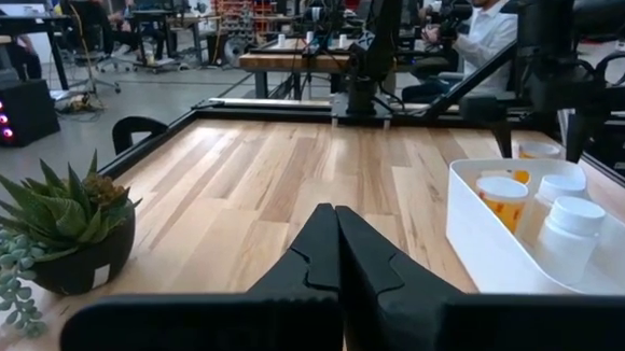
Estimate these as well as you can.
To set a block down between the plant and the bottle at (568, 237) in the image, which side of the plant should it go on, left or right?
right
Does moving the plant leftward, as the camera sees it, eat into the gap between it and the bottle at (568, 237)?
no
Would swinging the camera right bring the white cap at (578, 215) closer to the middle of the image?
yes
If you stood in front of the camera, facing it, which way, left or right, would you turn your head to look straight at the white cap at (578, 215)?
left
